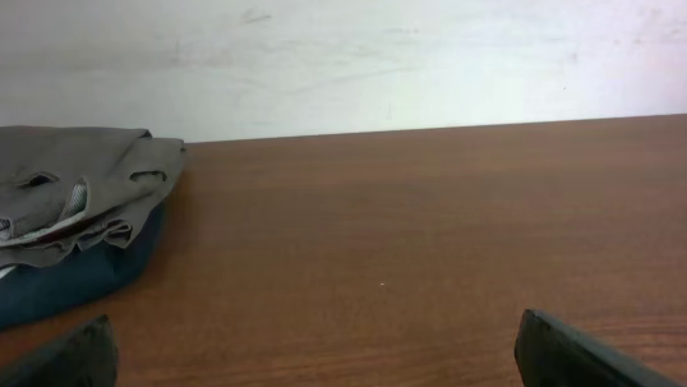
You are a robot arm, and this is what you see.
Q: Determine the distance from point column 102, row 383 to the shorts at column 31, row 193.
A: 0.349 meters
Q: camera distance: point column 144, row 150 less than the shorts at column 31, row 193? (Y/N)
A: N
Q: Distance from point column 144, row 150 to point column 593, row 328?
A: 0.455 meters
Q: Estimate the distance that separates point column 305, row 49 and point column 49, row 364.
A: 0.543 meters
